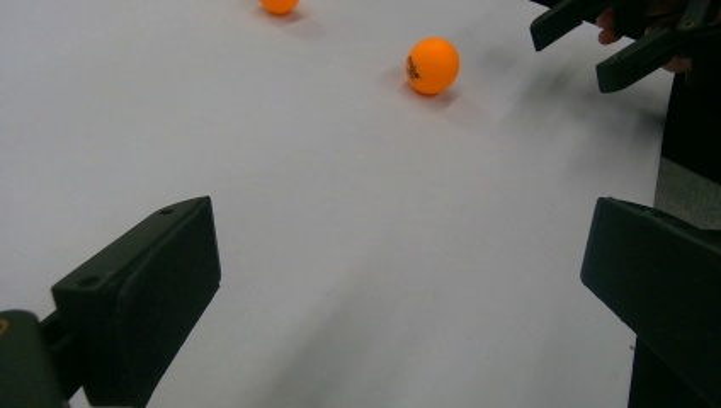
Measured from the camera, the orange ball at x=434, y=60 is twenty-six centimetres away.
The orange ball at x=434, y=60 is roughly four centimetres across.
